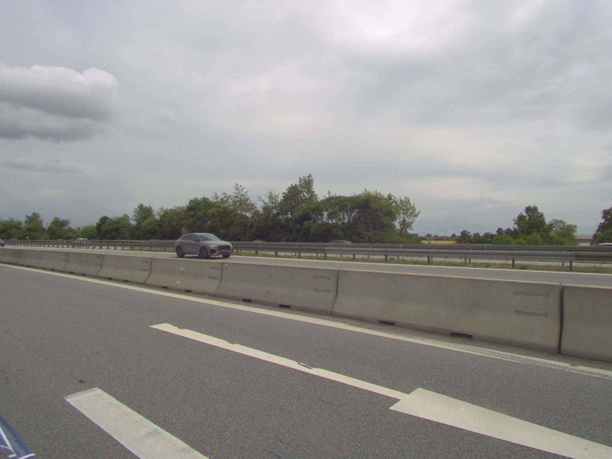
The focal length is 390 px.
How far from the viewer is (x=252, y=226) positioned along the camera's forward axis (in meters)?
70.4

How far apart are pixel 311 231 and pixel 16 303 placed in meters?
46.9

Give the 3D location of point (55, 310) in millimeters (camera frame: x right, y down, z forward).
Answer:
(-5039, 1582, 7820)

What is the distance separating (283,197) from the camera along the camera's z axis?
66045mm

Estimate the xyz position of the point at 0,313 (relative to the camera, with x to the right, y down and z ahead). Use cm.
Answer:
(-597, 159, 760)

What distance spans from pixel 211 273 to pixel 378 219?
4429 cm

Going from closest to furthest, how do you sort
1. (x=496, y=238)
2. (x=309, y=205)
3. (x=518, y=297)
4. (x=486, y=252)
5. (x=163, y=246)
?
1. (x=518, y=297)
2. (x=486, y=252)
3. (x=163, y=246)
4. (x=309, y=205)
5. (x=496, y=238)

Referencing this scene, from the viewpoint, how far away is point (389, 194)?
197ft

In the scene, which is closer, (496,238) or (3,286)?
(3,286)

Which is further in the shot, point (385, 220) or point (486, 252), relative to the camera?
point (385, 220)

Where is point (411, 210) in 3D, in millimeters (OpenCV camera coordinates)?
(15885, -2782, 58486)

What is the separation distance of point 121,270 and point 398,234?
4720 cm

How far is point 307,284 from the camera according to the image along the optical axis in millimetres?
7617

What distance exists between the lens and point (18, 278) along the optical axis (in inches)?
561

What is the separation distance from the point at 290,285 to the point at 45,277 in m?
11.2

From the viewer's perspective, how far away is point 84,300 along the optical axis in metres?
8.93

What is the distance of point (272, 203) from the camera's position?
251ft

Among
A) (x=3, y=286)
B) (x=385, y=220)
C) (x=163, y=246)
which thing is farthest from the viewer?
(x=385, y=220)

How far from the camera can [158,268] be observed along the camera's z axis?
11381mm

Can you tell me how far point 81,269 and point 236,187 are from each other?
64277 mm

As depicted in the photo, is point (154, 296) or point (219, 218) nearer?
point (154, 296)

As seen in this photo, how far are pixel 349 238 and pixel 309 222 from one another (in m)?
6.63

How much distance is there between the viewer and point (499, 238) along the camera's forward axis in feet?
245
